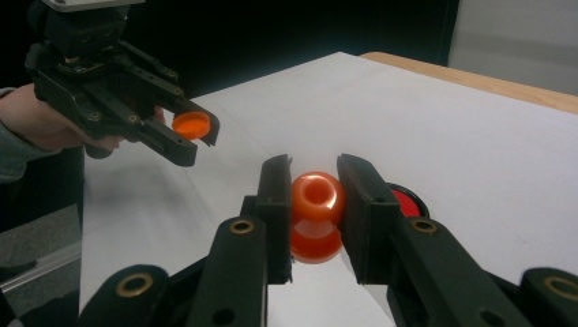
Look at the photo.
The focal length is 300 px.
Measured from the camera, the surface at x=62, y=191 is 120.3 cm away.
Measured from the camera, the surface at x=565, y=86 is 126.5 cm away.
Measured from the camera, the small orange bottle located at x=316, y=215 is 8.8 cm away.
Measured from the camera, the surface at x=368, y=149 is 32.4 cm away.
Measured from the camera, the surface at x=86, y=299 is 21.6 cm away.
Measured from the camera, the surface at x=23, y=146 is 24.4 cm away.
